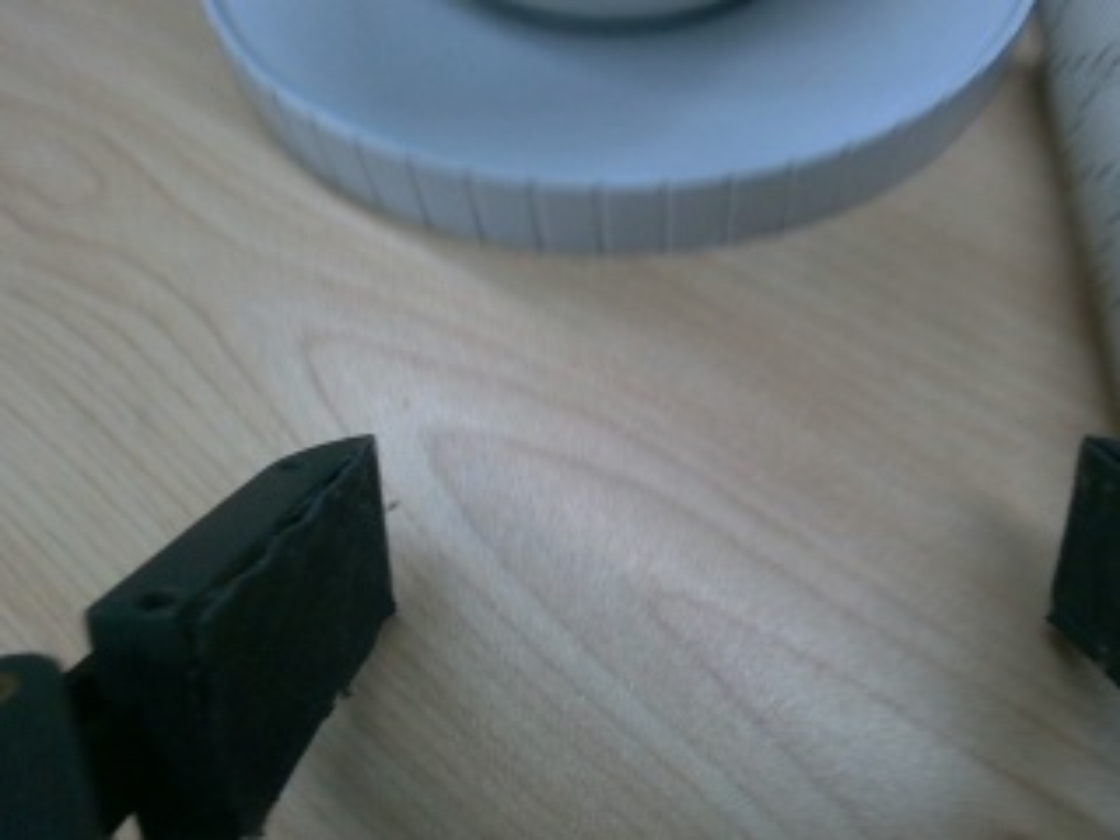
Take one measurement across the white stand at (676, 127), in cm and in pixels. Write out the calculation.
Physical size ≈ 12.2 cm
Opposite edges: (271, 127), (964, 127)
Apparent size = 964 - 271 = 693 px
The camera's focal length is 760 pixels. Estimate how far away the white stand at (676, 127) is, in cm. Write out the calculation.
Depth = focal length × physical size / apparent size = 760 × 12.2 / 693 = 13.4 cm
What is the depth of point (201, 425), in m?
0.11
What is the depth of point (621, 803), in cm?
8.9
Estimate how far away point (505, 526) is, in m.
0.10
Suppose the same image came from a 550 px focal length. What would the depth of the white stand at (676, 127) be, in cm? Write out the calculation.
Depth = focal length × physical size / apparent size = 550 × 12.2 / 693 = 9.7 cm
